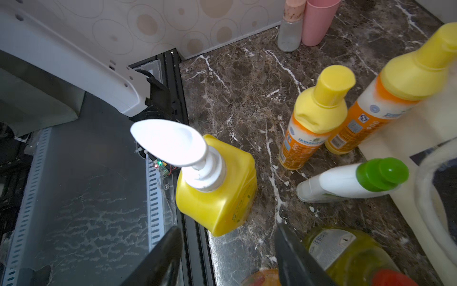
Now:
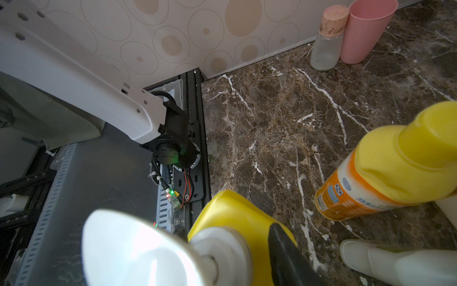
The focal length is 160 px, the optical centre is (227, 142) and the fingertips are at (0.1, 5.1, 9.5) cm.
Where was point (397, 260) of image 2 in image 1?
[320, 175]
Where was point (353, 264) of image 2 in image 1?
[304, 196]
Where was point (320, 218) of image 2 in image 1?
[283, 170]
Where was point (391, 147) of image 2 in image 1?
[310, 98]
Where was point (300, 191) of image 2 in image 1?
[268, 152]
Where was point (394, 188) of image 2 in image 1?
[313, 124]
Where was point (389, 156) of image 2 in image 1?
[309, 103]
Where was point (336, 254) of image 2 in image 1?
[293, 194]
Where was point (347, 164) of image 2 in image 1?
[291, 116]
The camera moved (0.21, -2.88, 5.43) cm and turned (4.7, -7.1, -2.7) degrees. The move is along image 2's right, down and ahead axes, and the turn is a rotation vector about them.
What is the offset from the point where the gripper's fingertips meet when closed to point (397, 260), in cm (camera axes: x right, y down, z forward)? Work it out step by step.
In image 1: (320, 175)
Lens distortion: small
With the camera's turn undone = (320, 175) rotated by (-4.7, 7.1, 2.7) degrees = (349, 198)
Parallax in y = 198 - 260 = -62 px
Pixels from centre = 198 - 142 = 56 px
Depth = (focal length * move down - pixels from centre * move ahead) / parallax = (160 * (-2.88) - 56 * 5.43) / (-62) = (-460.8 - 304.08) / (-62) = -764.88 / (-62) = 12.3 cm
Right of the camera ≈ 13.1 cm
Down from the camera ≈ 8.5 cm
Offset = (right, down, depth) - fingertips = (13.1, 8.5, 12.3) - (0.1, 5.1, 9.5) = (13.0, 3.4, 2.8) cm
Is that point where the fingertips would close? no
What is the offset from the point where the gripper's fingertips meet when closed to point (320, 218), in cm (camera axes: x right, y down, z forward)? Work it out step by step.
In image 1: (283, 170)
Lens distortion: small, but non-square pixels can throw off triangulation
Depth by eye ≈ 27.4 cm
Right of the camera ≈ 16.0 cm
Down from the camera ≈ 12.2 cm
Offset = (right, down, depth) - fingertips = (16.0, 12.2, 27.4) - (0.1, 5.1, 9.5) = (15.9, 7.1, 17.9) cm
Is that point where the fingertips would close? no
